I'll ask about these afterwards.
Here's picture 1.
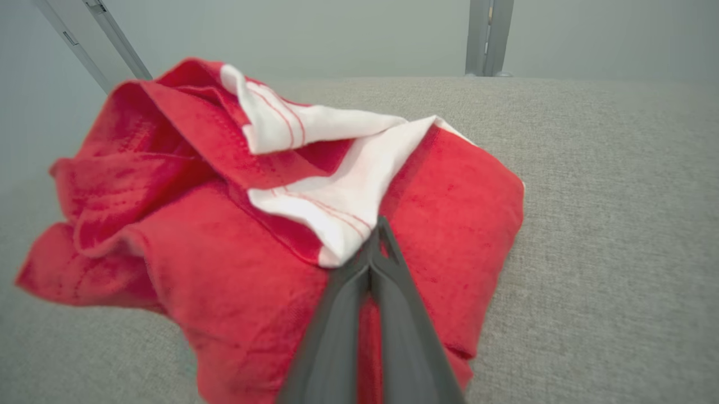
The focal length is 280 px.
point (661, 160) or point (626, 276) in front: point (626, 276)
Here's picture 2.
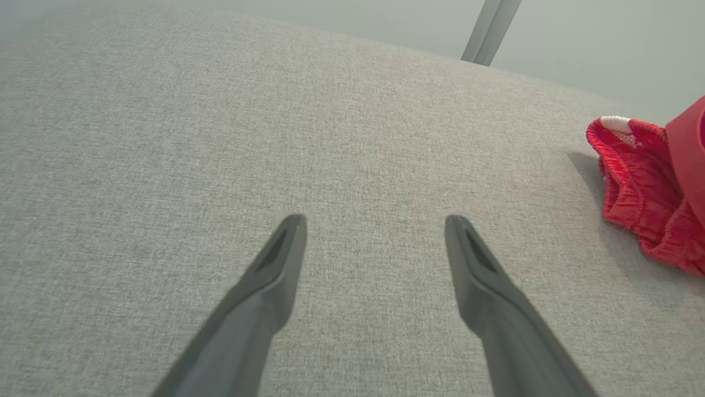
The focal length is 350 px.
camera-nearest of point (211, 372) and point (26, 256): point (211, 372)
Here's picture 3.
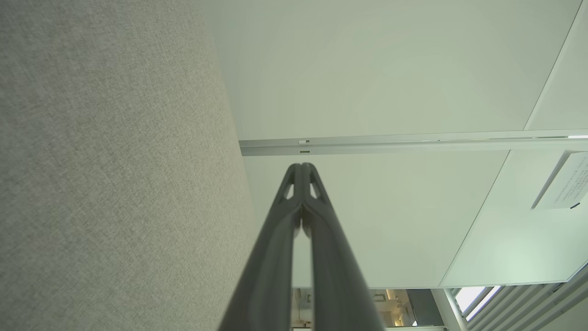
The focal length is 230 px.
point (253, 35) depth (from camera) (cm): 60
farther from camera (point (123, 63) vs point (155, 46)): point (155, 46)
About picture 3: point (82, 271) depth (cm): 14
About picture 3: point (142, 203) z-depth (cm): 19
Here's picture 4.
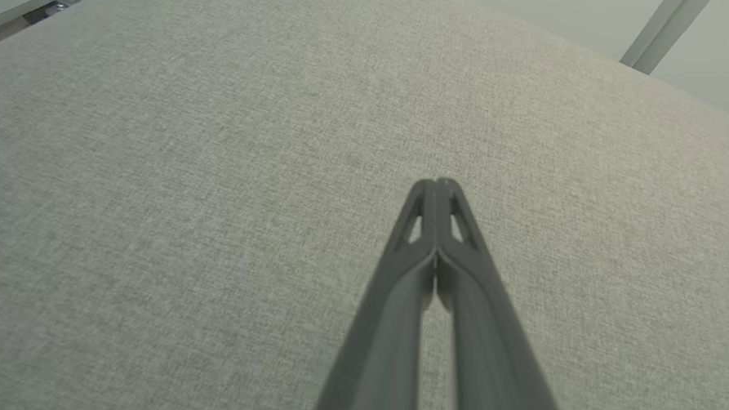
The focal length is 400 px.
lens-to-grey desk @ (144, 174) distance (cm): 19
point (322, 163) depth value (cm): 21
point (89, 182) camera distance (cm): 18
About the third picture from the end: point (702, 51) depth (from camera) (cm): 73
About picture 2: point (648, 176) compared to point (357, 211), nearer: point (357, 211)
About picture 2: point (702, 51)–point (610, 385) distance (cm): 96
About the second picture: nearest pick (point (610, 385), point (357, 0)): point (610, 385)
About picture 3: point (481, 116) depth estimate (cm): 65
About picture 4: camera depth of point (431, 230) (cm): 8
